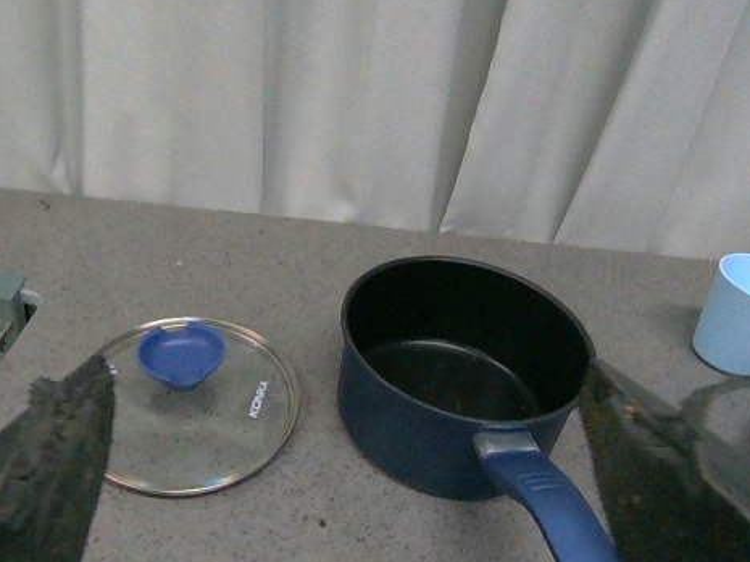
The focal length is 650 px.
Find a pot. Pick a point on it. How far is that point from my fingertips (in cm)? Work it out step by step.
Where the fingertips would meet: pixel (346, 379), depth ≈ 10.2 cm
Pot: pixel (463, 369), depth ≈ 52.4 cm
Ahead = object depth - fingertip depth = 52.4 - 10.2 = 42.2 cm
Right of the fingertips ≈ 13.8 cm
Down from the fingertips ≈ 6.8 cm
Straight-line distance = √(ahead² + right² + down²) = √(42.2² + 13.8² + 6.8²) = 44.9 cm
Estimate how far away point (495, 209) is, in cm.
69.4
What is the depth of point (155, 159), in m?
0.702
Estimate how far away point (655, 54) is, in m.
0.573
